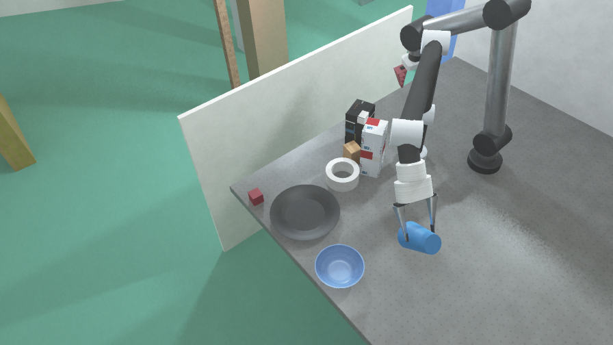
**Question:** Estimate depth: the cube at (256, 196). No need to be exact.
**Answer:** 1.4 metres.

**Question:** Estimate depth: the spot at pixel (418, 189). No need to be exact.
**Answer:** 1.0 metres.

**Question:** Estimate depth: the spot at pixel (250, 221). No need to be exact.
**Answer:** 2.2 metres.

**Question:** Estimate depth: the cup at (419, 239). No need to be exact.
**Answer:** 1.1 metres.

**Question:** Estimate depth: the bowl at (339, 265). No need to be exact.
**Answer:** 1.3 metres.

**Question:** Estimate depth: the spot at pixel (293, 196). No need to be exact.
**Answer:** 1.4 metres.

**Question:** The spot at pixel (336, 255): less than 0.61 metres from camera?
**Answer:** No

